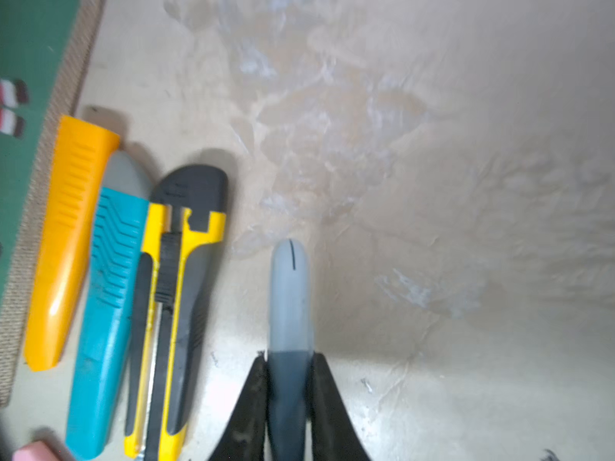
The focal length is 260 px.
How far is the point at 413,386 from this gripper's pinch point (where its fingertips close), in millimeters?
69

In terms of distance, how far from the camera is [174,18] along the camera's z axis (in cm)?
14.5

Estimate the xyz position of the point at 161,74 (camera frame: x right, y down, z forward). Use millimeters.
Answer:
(-86, -85, 145)

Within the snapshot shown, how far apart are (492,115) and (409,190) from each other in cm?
4.9

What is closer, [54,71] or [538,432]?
[538,432]

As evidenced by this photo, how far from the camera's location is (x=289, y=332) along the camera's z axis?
0.088m

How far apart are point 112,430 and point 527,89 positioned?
0.274 meters

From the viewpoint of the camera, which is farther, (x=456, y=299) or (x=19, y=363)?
(x=19, y=363)

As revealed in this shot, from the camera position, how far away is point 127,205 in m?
0.129

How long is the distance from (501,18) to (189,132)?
0.164 meters

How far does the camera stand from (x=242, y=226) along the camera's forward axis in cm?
13.8

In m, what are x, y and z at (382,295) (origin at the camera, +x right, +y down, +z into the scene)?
(0.036, 0.029, 0.130)

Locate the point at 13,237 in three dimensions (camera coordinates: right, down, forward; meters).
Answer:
(-0.183, 0.004, 0.147)

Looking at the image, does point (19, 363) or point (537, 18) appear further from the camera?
point (19, 363)

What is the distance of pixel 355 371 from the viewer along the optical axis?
0.131 metres

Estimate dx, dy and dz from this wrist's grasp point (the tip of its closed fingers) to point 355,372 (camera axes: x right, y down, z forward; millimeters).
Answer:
(30, 16, 36)

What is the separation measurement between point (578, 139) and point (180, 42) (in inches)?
8.05

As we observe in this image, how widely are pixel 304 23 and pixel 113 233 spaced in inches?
5.71

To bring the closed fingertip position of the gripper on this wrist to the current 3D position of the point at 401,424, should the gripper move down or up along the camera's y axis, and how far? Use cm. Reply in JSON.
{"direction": "down", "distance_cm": 3.7}

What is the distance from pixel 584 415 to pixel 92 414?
0.786 ft

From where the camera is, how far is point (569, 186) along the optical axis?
0.407 feet

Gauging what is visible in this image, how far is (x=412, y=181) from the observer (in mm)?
130

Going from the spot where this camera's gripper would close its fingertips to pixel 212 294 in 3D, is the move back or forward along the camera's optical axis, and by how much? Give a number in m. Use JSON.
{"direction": "forward", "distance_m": 0.044}

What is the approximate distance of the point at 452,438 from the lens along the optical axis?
127 mm

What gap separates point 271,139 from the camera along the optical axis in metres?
0.137
